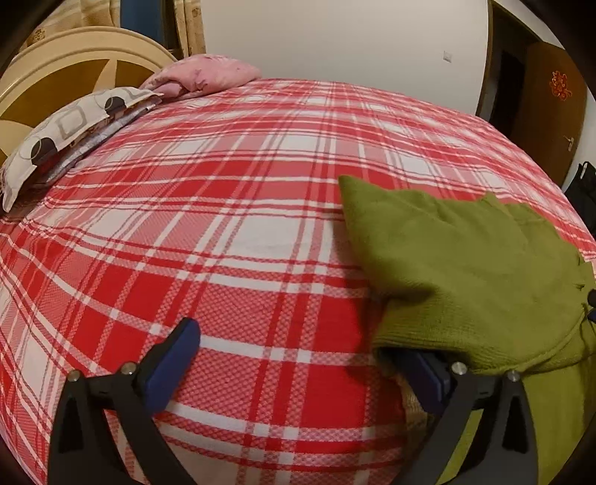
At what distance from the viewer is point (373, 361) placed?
0.334ft

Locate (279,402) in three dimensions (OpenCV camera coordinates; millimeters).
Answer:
(-5, 68, 89)

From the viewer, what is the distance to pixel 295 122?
12.84 inches

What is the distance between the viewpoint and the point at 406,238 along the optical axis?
128mm

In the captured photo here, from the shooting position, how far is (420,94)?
1352 millimetres

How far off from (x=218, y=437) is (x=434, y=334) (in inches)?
4.16

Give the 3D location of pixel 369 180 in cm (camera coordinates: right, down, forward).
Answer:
(8.1, -7.6, 21.8)

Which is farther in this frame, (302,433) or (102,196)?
(102,196)

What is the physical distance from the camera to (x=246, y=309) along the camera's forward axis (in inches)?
4.81

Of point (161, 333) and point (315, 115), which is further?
point (315, 115)

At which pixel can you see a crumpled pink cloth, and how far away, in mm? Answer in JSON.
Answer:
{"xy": [205, 75], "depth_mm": 608}

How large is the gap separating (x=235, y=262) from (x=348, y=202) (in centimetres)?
8.9

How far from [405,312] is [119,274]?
18.6 centimetres

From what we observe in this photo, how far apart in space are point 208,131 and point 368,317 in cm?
35.4

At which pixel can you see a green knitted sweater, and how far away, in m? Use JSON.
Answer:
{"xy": [465, 261], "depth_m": 0.125}

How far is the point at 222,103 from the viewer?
474 millimetres

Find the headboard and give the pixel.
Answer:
(67, 71)

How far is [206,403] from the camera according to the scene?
3.40 inches

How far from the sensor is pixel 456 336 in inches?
2.87

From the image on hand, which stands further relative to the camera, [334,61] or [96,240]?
[334,61]

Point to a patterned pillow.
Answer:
(63,134)

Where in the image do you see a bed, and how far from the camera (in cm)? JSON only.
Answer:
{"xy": [231, 209], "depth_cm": 18.3}
